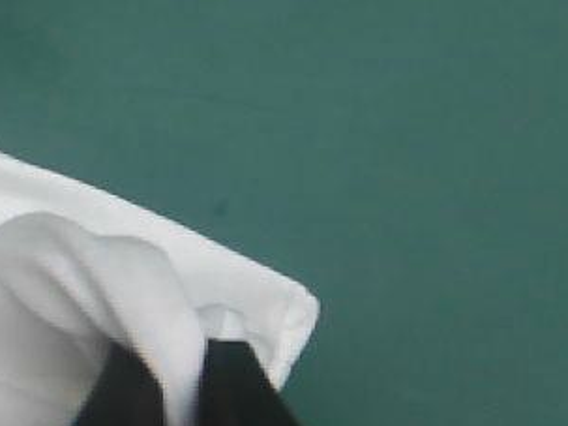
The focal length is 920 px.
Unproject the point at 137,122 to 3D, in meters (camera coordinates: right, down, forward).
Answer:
(-0.035, -0.021, 0.217)

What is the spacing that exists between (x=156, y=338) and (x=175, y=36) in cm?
12.2

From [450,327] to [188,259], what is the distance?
0.065m

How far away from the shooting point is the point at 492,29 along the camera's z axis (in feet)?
0.774

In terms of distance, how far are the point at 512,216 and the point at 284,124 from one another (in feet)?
0.195

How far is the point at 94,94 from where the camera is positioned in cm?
21.5

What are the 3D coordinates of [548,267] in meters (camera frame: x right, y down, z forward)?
(0.063, 0.013, 0.234)

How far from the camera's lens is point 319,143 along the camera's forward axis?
22.6cm

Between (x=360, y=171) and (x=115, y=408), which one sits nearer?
(x=115, y=408)

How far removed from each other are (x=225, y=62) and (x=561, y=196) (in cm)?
8.7

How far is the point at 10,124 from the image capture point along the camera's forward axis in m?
0.210

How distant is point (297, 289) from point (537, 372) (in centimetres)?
6.0

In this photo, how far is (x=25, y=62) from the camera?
0.212m

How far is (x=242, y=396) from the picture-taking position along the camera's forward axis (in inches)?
4.01

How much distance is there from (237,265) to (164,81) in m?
0.047

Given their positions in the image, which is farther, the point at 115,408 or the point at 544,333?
the point at 544,333

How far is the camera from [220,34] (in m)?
0.222

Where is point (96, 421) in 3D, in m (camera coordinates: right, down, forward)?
(-0.019, 0.022, 0.095)

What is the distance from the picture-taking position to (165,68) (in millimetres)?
219

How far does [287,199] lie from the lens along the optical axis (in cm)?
22.3
